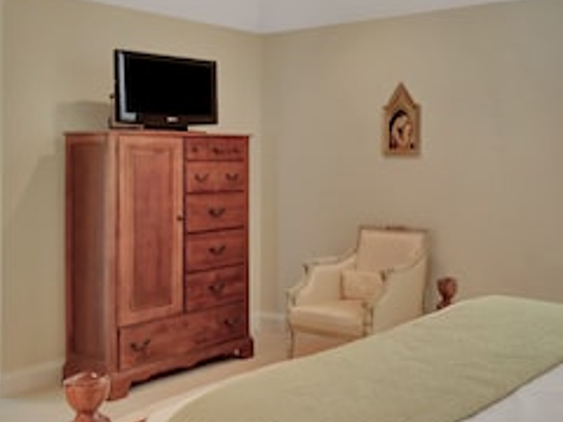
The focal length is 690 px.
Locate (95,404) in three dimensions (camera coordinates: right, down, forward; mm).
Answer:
(-404, 439, 1801)

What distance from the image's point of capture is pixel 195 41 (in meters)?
5.11

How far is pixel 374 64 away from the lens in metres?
4.76

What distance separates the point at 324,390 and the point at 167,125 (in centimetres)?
305

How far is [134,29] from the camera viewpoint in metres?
4.76

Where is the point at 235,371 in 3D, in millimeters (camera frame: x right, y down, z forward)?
(-235, 991, 4632)

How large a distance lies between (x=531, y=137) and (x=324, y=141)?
1.72 metres

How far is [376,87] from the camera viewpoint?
4.77m

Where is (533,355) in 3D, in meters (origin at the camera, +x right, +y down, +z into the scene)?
(0.76, 0.44, 2.01)

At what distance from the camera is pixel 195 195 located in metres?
4.54

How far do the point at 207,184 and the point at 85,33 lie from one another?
1176mm

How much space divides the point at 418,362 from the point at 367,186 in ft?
9.80

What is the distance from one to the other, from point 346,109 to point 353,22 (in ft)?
2.06

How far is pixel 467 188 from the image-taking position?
14.0 ft

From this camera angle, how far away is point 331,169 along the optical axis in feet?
16.9

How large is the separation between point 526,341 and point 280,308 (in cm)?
356

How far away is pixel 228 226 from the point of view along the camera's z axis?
4.75m

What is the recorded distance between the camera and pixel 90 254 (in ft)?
14.5
